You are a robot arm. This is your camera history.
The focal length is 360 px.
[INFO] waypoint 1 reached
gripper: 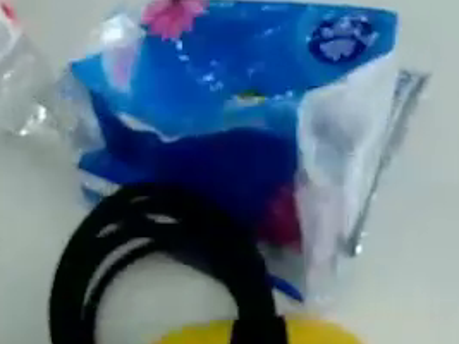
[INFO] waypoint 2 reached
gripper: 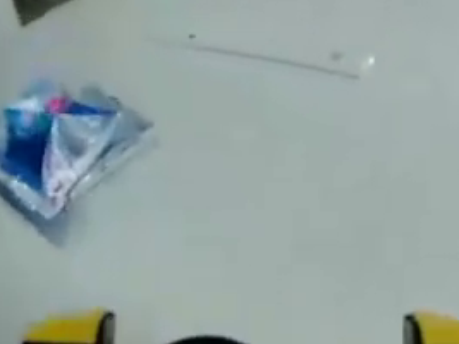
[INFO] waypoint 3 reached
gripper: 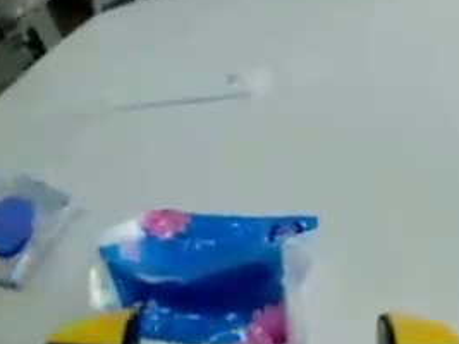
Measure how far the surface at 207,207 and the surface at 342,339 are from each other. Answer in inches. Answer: 5.7 in
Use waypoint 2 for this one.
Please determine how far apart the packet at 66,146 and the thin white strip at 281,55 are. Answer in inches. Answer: 10.4 in
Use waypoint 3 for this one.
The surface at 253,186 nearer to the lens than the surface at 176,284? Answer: No
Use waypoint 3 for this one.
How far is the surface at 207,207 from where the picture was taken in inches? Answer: 11.0 in
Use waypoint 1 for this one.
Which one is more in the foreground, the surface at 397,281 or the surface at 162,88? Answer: The surface at 397,281
